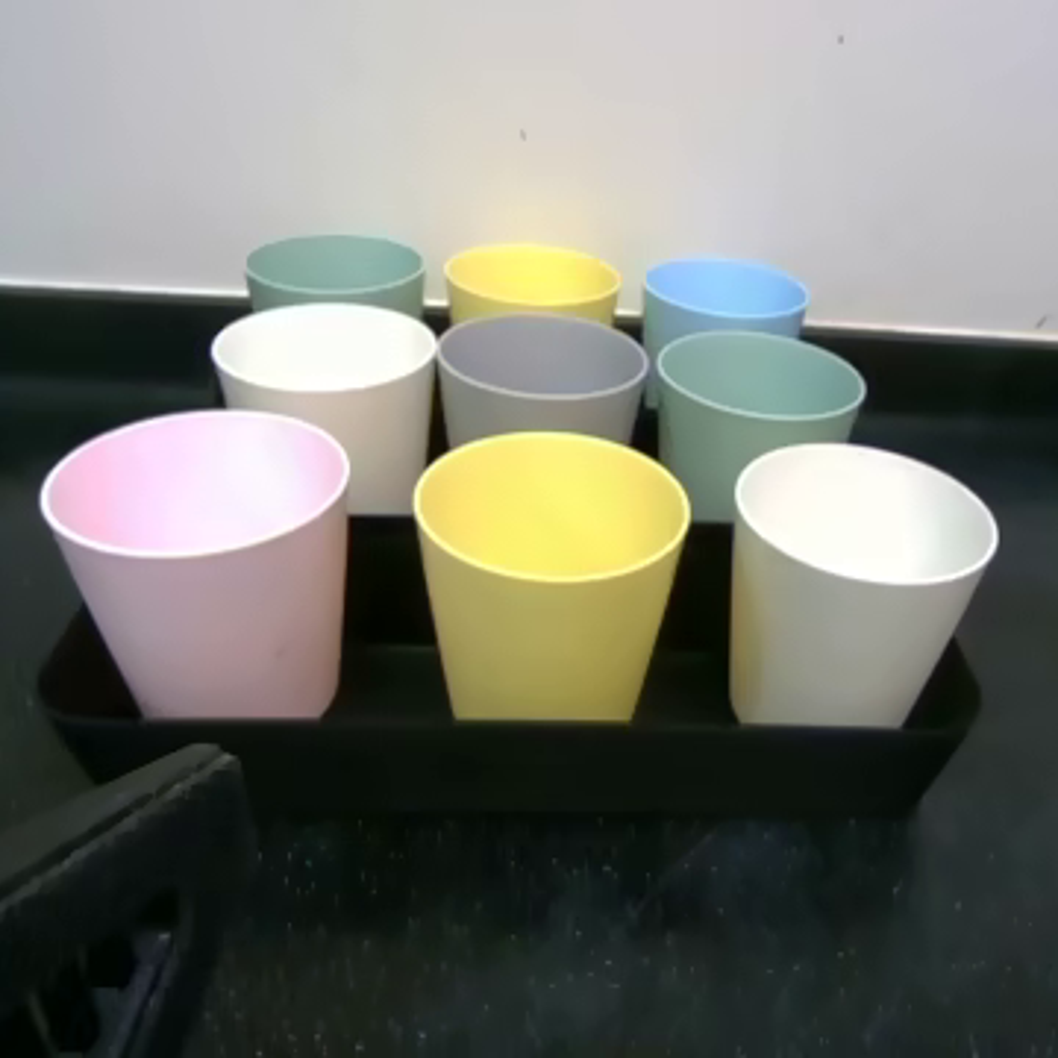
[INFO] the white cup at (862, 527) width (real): 7.0 centimeters
